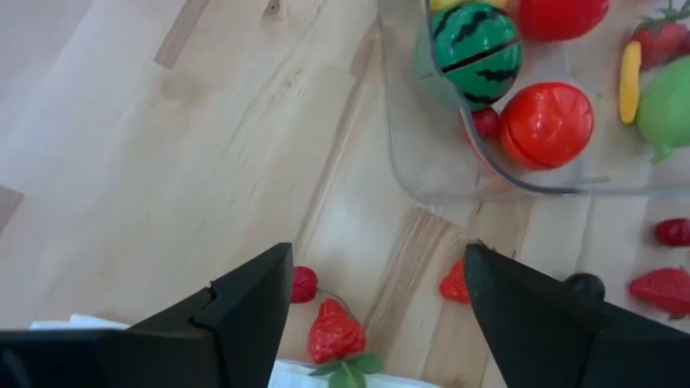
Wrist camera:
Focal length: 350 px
Prompt: Is the arm lined up on the strawberry at pixel [335, 331], give or take 3 centimetres?
Response: no

Prompt: Give the two-axis move, ignoring depth, that centers the gripper on the small red berry at pixel [304, 285]. Report lengths in centimetres. Round it. Write numbers in words.
Response: left by three centimetres and down by six centimetres

Prompt: Would moving the gripper 20 centimetres in its pointing direction leave it still before the round red fruit at pixel [544, 123]?
Response: no

Prompt: What lateral and vertical jog brings the TCP onto the line toward the round red fruit at pixel [544, 123]? Report lengths in centimetres. Round it. Write numbers in words.
Response: right by eleven centimetres and up by three centimetres

Prompt: Looking at this photo, what's the depth of the small red berry at pixel [304, 285]? Report lengths in centimetres. Round it. Write numbers in words.
Response: nineteen centimetres

Prompt: how far forward must the claw go to be level with the strawberry at pixel [335, 331]
Report lengths in centimetres. Round it. Write numbers in words.
Response: five centimetres

